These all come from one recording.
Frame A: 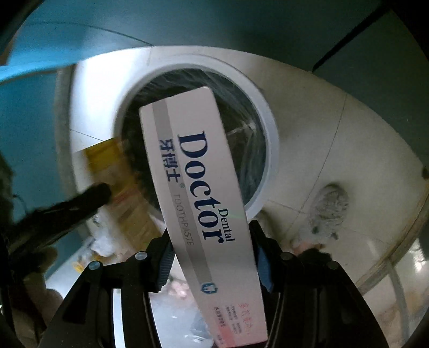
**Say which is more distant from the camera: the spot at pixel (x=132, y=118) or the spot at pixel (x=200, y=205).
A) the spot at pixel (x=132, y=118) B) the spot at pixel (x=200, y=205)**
A) the spot at pixel (x=132, y=118)

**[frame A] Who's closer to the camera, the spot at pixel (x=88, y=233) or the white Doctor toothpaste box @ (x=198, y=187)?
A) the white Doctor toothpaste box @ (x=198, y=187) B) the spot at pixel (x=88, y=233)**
A) the white Doctor toothpaste box @ (x=198, y=187)

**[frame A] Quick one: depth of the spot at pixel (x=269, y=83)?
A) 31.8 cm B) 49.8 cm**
A) 31.8 cm

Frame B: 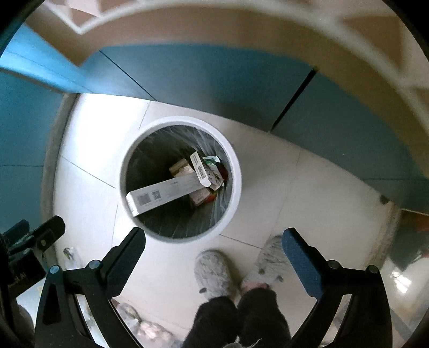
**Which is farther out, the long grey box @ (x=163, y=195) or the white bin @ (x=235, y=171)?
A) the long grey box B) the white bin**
A) the long grey box

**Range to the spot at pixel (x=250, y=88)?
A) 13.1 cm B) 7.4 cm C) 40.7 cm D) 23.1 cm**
D) 23.1 cm

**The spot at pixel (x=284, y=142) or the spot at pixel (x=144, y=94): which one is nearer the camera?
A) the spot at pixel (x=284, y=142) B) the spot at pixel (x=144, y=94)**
B) the spot at pixel (x=144, y=94)

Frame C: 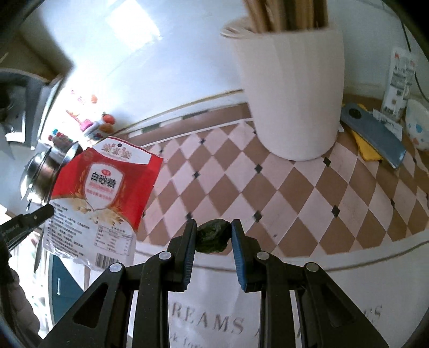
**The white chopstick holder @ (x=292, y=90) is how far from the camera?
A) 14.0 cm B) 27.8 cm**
A) 14.0 cm

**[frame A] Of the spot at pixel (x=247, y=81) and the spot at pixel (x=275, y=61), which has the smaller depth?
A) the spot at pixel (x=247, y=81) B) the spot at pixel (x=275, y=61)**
A) the spot at pixel (x=247, y=81)

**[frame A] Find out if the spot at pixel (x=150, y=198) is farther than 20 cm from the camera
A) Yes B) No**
A) Yes

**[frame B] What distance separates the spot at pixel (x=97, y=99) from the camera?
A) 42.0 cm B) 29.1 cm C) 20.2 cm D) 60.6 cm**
D) 60.6 cm

